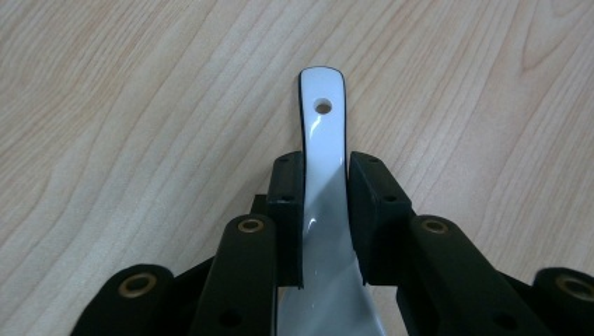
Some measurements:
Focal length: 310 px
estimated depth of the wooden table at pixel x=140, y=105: 117 mm
